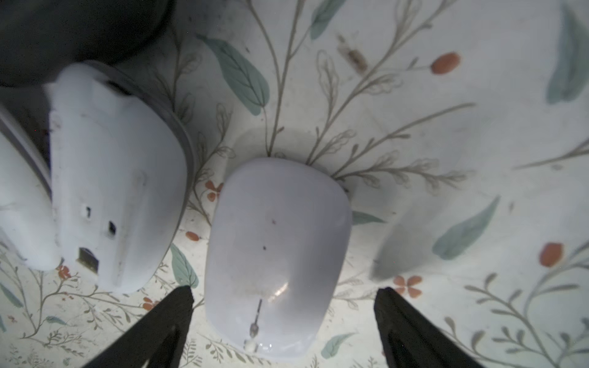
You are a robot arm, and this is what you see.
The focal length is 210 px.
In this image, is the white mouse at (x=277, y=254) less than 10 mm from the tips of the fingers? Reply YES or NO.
NO
